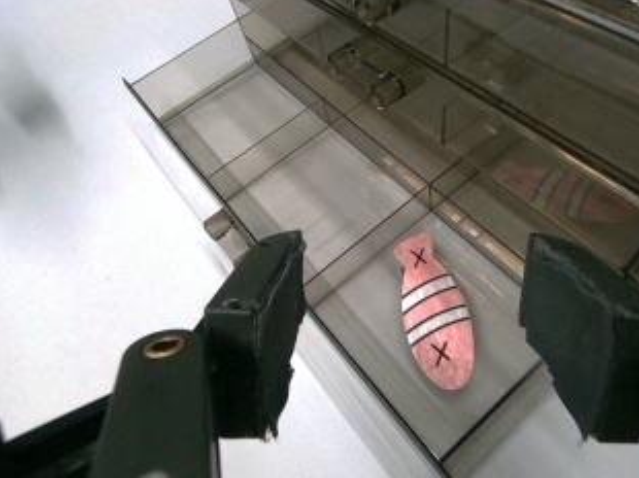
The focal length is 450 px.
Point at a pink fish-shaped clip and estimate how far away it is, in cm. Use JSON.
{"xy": [438, 320], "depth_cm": 15.6}
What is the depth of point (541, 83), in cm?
11.0
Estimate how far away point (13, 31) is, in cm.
32.3
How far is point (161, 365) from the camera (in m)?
0.060
